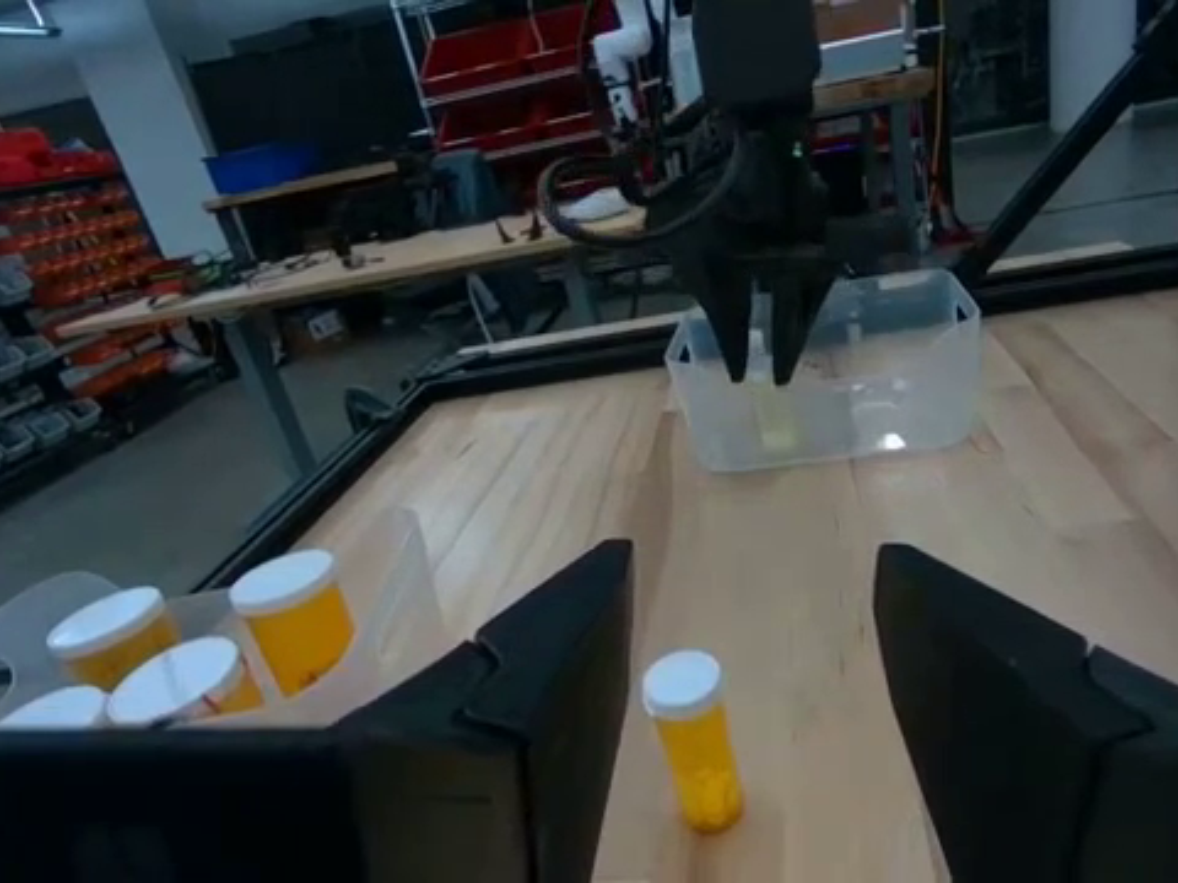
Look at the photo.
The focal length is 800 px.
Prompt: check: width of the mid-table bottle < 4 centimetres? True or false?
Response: True

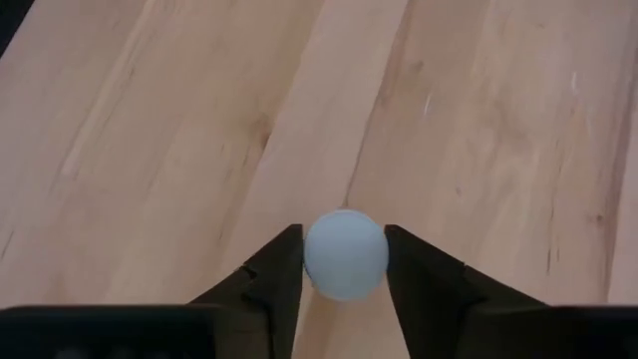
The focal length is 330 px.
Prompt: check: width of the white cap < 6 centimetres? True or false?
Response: True

